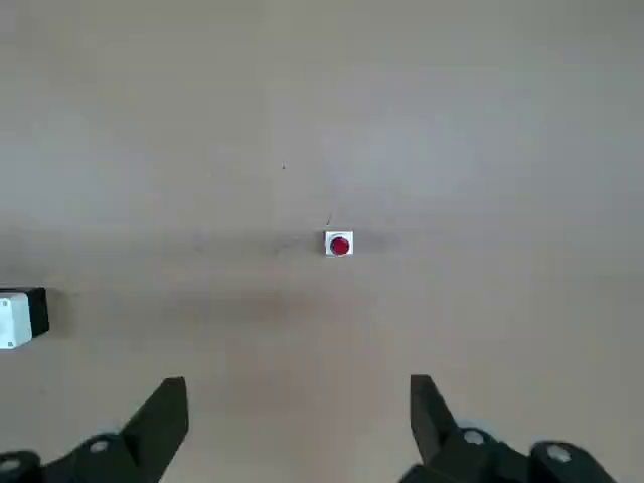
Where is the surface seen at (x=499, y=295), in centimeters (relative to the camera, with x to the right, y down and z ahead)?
(26.1, 7.7, 57.4)

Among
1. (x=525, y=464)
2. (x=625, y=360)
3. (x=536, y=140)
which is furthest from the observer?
(x=625, y=360)

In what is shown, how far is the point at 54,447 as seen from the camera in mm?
620

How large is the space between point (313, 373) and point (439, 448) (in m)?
0.514

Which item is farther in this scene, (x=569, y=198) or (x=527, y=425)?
(x=527, y=425)

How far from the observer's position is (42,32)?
543 mm

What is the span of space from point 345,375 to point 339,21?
0.512 meters

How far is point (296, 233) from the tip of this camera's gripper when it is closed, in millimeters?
421

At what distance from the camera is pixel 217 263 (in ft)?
1.896

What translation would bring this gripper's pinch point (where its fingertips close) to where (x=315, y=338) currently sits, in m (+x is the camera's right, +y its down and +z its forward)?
(-0.003, 0.089, 0.433)

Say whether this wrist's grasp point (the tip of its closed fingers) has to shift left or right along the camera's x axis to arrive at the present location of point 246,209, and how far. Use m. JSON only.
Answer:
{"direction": "left", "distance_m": 0.104}

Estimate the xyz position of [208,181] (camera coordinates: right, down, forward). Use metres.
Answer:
(-0.166, -0.089, 0.564)

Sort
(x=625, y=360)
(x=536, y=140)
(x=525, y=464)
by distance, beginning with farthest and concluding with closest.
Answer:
(x=625, y=360), (x=536, y=140), (x=525, y=464)

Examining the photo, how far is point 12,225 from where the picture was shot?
1.895ft

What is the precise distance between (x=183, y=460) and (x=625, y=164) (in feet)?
2.622

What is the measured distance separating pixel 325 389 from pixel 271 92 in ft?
1.470

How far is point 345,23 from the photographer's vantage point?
0.533 m

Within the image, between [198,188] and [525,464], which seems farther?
[198,188]

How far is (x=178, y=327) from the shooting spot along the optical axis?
0.591 meters

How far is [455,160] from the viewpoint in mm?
552

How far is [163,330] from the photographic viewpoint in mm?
592

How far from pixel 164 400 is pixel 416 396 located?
0.276 ft

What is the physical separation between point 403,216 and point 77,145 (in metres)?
0.483

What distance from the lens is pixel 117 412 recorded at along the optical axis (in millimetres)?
610

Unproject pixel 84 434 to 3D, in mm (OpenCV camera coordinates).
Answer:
(-382, 305, 616)

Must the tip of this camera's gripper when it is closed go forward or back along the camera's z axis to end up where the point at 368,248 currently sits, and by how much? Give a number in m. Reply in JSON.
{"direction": "forward", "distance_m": 0.415}

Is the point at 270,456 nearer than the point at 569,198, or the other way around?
the point at 569,198
